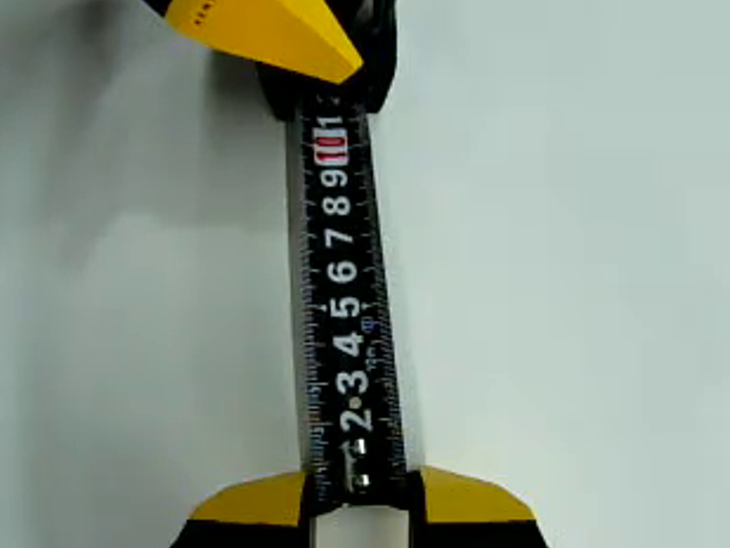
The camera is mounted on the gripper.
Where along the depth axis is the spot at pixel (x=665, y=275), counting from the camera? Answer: Approximately 14.9 cm.
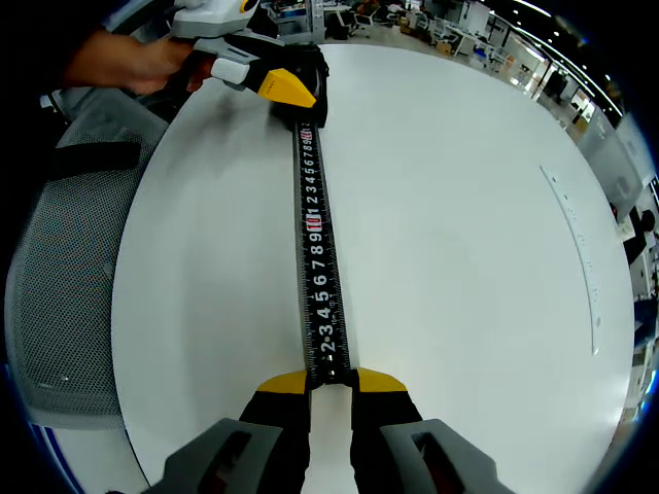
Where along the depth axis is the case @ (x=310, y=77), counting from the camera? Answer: Approximately 14.8 cm.
